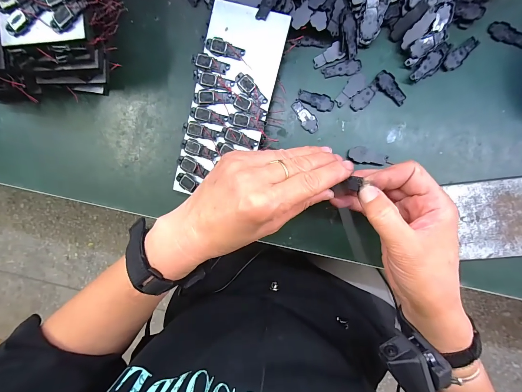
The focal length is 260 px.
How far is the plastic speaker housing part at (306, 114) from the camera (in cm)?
27.9
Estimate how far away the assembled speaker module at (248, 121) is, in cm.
26.9
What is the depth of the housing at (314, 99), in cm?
27.6
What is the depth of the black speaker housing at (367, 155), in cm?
27.3
